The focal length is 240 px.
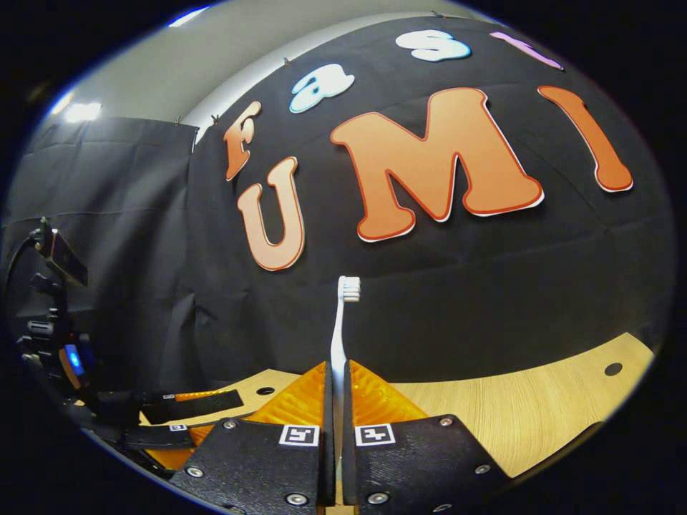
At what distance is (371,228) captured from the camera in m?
0.44

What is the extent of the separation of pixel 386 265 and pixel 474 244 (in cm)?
17.1

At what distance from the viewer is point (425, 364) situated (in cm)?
41.4

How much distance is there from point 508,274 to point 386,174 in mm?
299

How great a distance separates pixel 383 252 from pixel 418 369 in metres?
0.30

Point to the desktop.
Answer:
(539,415)

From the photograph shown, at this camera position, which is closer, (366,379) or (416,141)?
(366,379)

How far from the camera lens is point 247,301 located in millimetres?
708

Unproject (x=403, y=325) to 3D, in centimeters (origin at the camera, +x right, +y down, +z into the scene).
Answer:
(12.2, 15.3, 42.9)

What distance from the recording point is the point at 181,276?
0.79 m

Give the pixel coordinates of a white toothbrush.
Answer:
[339, 330]

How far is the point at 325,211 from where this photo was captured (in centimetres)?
49.2

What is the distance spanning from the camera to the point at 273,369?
0.66 metres

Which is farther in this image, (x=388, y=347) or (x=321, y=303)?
(x=321, y=303)

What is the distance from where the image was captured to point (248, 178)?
2.142 ft

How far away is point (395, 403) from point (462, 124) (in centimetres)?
45.1

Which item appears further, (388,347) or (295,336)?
(295,336)

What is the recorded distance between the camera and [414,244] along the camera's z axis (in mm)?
397

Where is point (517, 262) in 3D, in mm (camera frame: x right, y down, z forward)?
(292, 6, 302)
